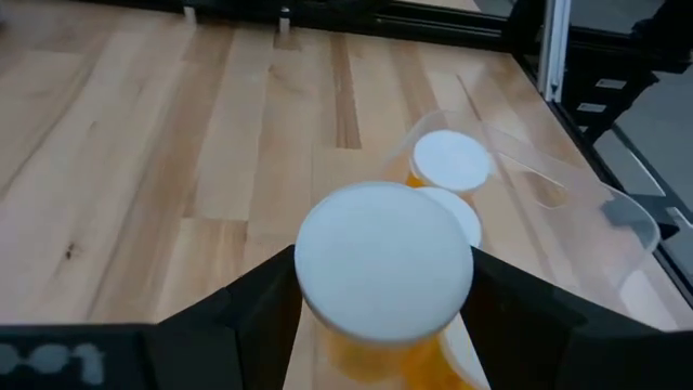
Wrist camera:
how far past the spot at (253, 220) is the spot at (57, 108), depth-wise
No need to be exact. 41 millimetres
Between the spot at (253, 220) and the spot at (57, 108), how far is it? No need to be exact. 200 millimetres
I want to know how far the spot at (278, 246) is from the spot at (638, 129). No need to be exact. 2607 millimetres
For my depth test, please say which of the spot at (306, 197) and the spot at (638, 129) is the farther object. the spot at (638, 129)
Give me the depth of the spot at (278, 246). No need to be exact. 235 millimetres
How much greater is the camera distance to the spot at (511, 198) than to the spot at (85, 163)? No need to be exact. 43 millimetres
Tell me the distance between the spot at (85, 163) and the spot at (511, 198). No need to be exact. 336 millimetres
